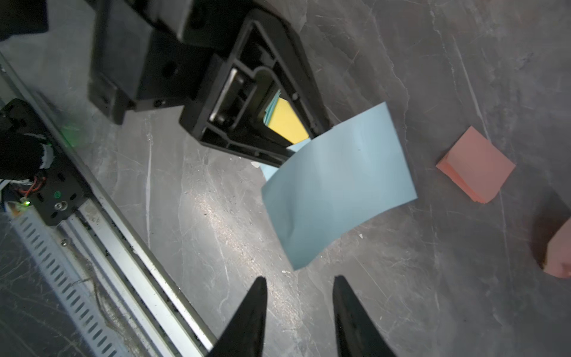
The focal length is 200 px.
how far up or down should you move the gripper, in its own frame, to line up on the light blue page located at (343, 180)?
0.038 meters up

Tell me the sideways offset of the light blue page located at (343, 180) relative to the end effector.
0.025 meters right

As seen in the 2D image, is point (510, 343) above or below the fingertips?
below

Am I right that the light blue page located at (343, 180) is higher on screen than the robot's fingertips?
yes

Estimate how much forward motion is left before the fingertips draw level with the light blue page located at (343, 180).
0.031 meters

